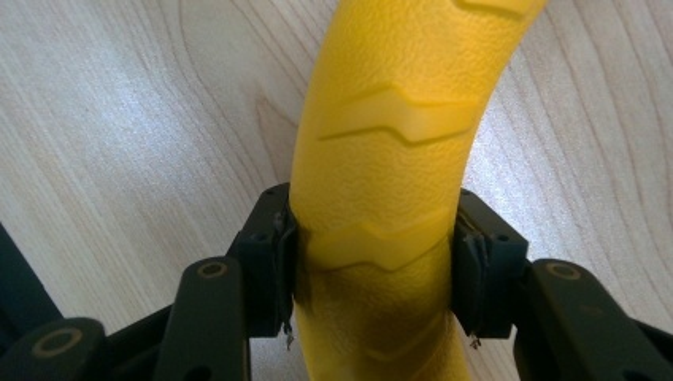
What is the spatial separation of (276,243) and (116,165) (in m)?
0.07

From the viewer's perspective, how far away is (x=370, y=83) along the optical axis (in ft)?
0.20

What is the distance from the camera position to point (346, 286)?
7.1 centimetres

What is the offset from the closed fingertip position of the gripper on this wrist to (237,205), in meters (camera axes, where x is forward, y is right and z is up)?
(0.000, -0.041, 0.004)

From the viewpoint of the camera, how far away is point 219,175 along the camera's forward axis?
11.1cm

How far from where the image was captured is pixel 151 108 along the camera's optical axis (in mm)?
109

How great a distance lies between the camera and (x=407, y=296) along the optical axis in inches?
2.73

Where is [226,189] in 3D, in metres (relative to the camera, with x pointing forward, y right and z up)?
(0.112, -0.035, 0.001)

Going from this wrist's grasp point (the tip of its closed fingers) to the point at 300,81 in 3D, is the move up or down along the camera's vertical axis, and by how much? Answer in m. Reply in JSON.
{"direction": "up", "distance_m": 0.042}

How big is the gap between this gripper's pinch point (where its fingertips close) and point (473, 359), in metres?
0.06

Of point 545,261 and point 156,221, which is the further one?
point 156,221

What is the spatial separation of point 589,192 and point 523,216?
0.070 ft

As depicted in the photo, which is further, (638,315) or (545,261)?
(638,315)

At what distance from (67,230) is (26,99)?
45 mm

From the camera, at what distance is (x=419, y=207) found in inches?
2.56

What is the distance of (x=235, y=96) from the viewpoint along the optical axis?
0.11 m

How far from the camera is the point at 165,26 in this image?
0.10m

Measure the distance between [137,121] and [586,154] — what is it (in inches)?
5.54

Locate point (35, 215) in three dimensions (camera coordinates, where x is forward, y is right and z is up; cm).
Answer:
(11.7, -10.3, -0.8)

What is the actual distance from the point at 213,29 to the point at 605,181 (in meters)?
0.13

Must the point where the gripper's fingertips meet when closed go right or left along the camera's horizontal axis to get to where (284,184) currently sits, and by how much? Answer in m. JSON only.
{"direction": "left", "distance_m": 0.025}

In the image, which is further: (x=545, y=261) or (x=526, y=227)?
(x=526, y=227)

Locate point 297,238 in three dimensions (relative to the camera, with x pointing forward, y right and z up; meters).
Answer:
(0.076, -0.008, -0.010)

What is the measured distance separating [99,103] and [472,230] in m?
0.12

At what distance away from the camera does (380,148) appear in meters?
0.06
